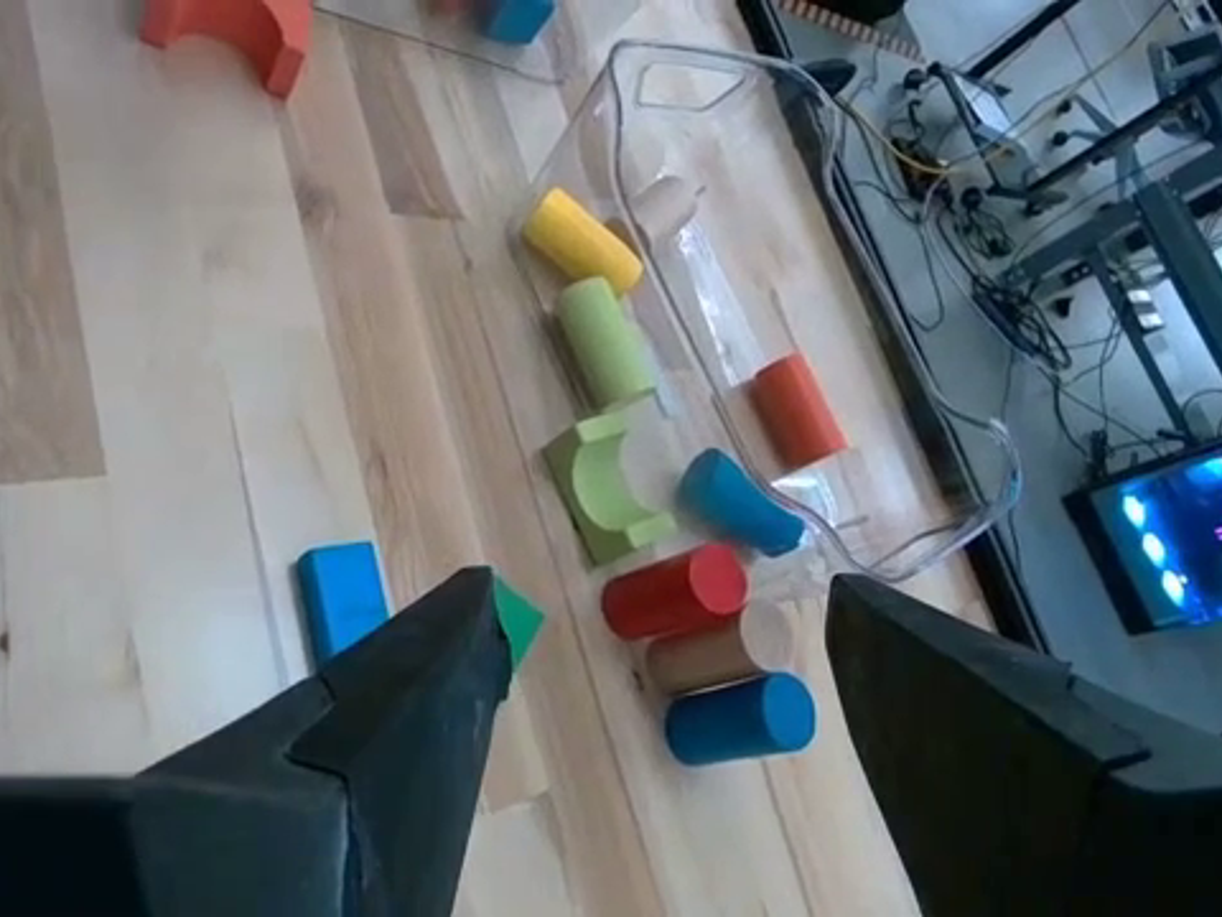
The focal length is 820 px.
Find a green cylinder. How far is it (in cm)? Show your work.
Location: (602, 337)
Edge pixels: (581, 281), (629, 401)
Apparent size = √((629 − 581)² + (401 − 281)²) = 129 px
Actual size ≈ 6.2 cm
Distance = focal length × actual size / apparent size = 820 × 6.2 / 129 = 39.4 cm
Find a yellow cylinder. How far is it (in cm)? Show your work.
Location: (579, 235)
Edge pixels: (535, 207), (629, 289)
Apparent size = √((629 − 535)² + (289 − 207)²) = 125 px
Actual size ≈ 6.1 cm
Distance = focal length × actual size / apparent size = 820 × 6.1 / 125 = 40.0 cm
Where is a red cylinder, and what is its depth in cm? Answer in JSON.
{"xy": [673, 592], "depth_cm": 33.2}
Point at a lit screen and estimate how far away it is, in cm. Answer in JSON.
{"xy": [1195, 520], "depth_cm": 245.0}
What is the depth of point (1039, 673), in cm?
7.5
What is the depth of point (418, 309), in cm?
36.6
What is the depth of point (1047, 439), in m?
2.762
